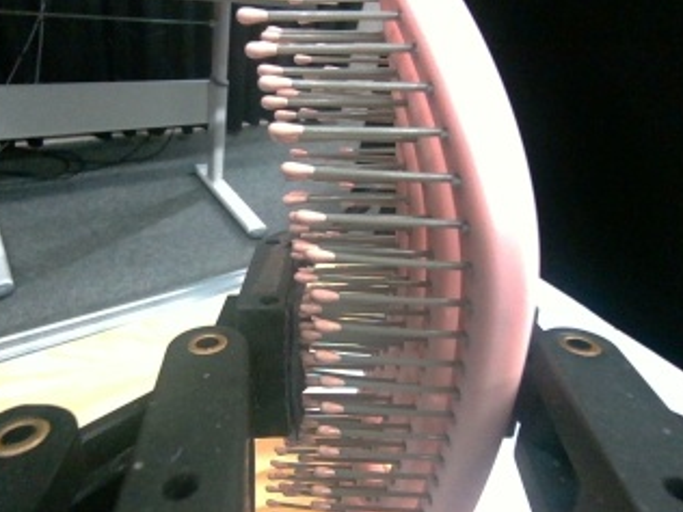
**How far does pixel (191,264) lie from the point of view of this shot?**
54.5 inches

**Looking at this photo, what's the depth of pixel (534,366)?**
2.9 inches

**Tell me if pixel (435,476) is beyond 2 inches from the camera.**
Yes

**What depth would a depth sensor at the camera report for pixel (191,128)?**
80.9 inches

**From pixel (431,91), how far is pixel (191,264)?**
55.0 inches

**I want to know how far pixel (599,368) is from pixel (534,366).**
0.3 inches

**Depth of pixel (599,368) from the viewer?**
2.8 inches

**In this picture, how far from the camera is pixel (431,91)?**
2.7 inches

